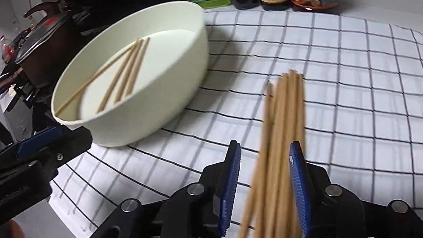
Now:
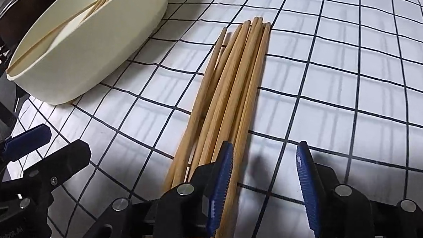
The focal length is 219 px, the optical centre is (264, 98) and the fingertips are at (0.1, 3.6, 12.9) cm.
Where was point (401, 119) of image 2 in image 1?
[406, 140]
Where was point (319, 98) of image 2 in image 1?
[348, 132]
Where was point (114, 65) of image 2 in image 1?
[174, 112]
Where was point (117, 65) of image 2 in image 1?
[176, 112]
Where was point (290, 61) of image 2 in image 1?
[323, 105]
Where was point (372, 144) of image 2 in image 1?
[388, 163]
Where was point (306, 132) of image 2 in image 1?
[342, 158]
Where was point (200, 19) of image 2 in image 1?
[242, 70]
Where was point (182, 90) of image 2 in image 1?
[243, 134]
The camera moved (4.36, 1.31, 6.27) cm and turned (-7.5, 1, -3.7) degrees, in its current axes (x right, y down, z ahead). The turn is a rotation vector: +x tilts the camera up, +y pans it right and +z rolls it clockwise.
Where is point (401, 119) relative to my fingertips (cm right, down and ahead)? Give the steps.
Match in image 1: (406, 140)
Lens distortion: too large to triangulate
Depth by eye ≈ 15.3 cm
Right of the camera ≈ 11.2 cm
Down from the camera ≈ 1.7 cm
Offset = (right, down, depth) - fingertips = (11.2, 1.7, 15.3) - (0.1, 3.6, 12.9) = (11.1, -1.9, 2.4) cm
Between the fingers? no
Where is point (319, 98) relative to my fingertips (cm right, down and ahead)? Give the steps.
Match in image 1: (348, 132)
Lens distortion: too large to triangulate
Depth by eye ≈ 17.1 cm
Right of the camera = (x - centre x) × depth / focal length = (319 - 264) × 17.1 / 219 = 4.3 cm
Down from the camera = (y - centre y) × depth / focal length = (98 - 98) × 17.1 / 219 = 0.0 cm
Offset = (right, down, depth) - fingertips = (4.3, 0.0, 17.1) - (0.1, 3.6, 12.9) = (4.2, -3.6, 4.2) cm
Between the fingers? no
